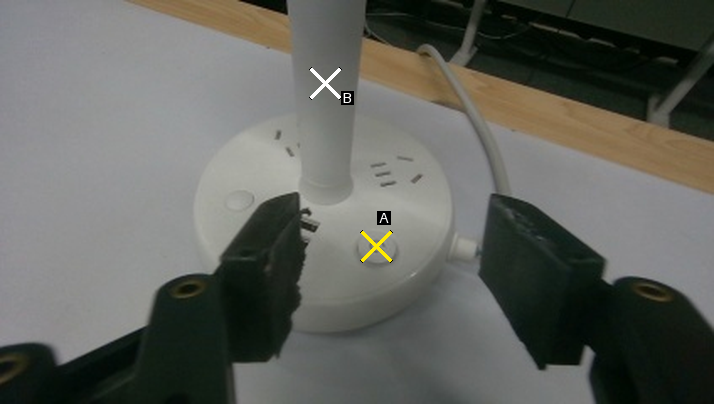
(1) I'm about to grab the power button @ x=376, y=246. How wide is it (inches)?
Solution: 0.6
